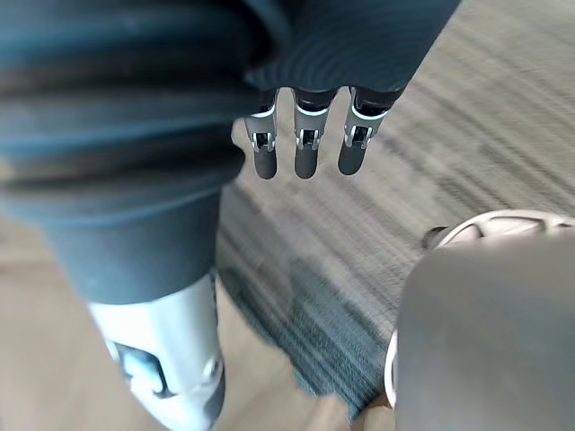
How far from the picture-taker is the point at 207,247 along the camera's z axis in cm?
7.5

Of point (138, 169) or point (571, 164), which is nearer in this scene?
point (138, 169)

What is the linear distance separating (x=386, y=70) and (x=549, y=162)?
716 millimetres

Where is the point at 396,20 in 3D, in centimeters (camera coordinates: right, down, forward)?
(2.6, -4.6, 6.1)

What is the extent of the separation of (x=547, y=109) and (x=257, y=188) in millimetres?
668

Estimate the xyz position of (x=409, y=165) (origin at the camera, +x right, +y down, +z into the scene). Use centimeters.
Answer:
(29.3, -13.8, 61.8)

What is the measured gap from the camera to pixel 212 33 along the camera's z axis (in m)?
0.05

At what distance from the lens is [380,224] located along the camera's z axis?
0.61m

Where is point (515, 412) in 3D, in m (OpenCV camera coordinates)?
(0.103, 0.082, 0.117)

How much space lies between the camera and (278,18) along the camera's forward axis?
0.05 metres

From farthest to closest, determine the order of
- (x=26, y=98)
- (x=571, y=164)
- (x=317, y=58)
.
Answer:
(x=571, y=164) → (x=317, y=58) → (x=26, y=98)

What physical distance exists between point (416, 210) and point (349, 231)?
14.8 centimetres

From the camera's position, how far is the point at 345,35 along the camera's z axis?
6.3 cm

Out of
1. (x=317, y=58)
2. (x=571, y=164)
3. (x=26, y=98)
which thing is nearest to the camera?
(x=26, y=98)

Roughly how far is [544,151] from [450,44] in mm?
333

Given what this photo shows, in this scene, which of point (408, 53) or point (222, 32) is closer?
point (222, 32)

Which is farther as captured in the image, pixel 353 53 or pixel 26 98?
pixel 353 53

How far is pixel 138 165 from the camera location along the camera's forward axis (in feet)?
0.18

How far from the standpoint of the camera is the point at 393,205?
0.61 metres

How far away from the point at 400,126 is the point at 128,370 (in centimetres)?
70.9

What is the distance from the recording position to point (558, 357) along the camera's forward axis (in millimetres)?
115

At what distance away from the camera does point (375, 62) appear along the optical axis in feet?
0.24

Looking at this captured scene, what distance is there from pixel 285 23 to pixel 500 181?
0.69 metres
